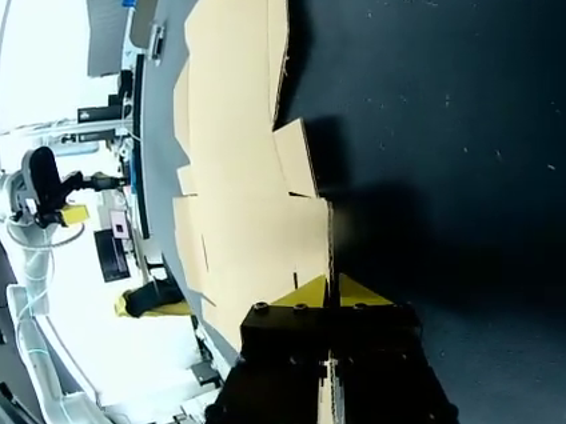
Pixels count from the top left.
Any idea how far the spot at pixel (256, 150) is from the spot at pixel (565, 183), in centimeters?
Approximately 16.2 cm.
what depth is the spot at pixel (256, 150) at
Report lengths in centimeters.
It's 17.5 cm away.
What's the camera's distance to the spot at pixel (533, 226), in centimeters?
That's 6.3 cm.
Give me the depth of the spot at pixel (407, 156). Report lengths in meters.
Approximately 0.099 m.
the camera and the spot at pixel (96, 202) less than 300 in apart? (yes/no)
yes
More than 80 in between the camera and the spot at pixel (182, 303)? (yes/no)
yes
